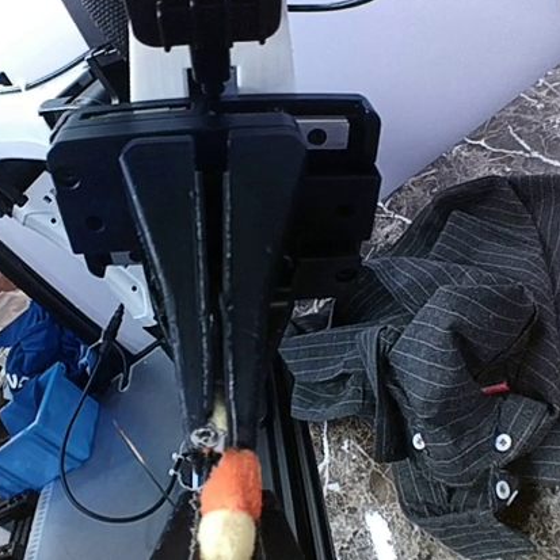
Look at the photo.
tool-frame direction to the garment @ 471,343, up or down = down
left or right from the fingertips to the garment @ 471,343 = right
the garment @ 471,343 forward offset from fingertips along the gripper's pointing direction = 0.151 meters
